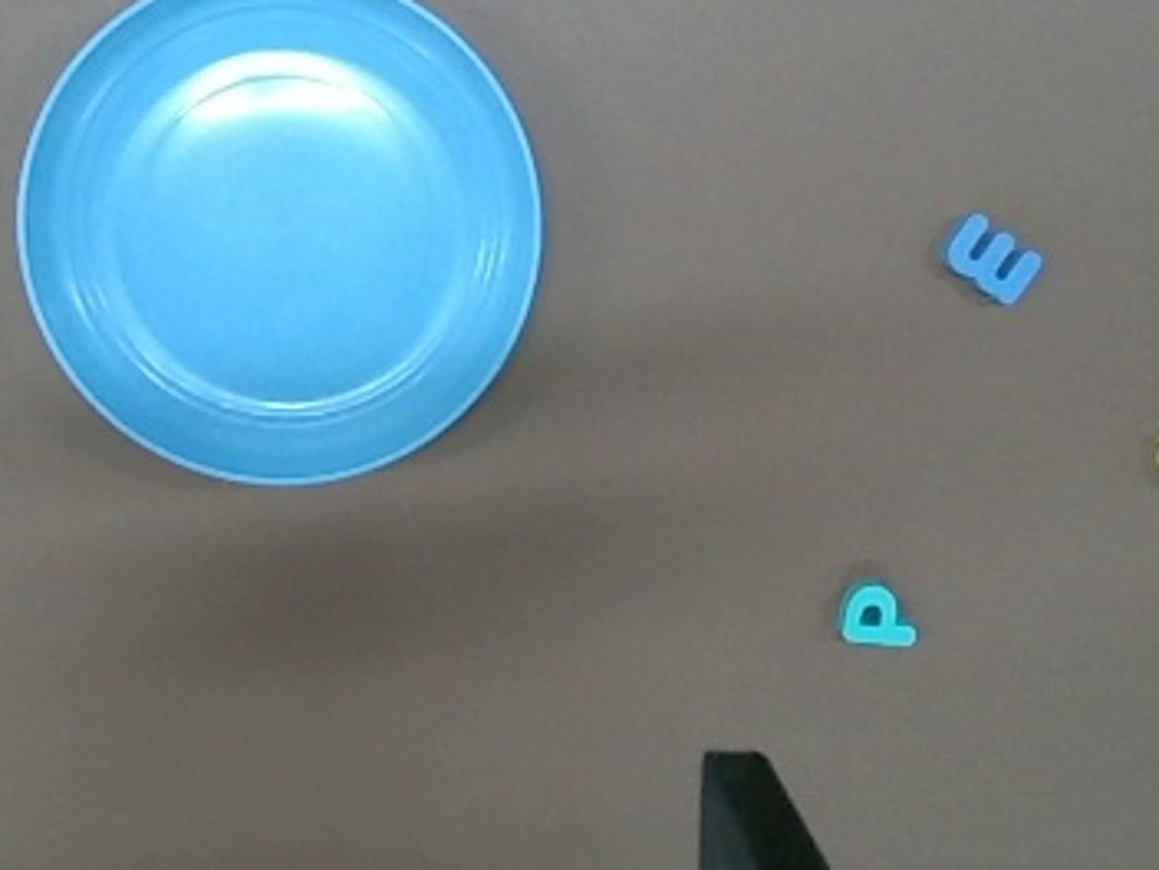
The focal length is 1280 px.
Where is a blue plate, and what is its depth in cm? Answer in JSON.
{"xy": [284, 219], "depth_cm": 49.8}
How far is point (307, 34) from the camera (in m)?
0.48
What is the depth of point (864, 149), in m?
0.51
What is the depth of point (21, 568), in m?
0.52
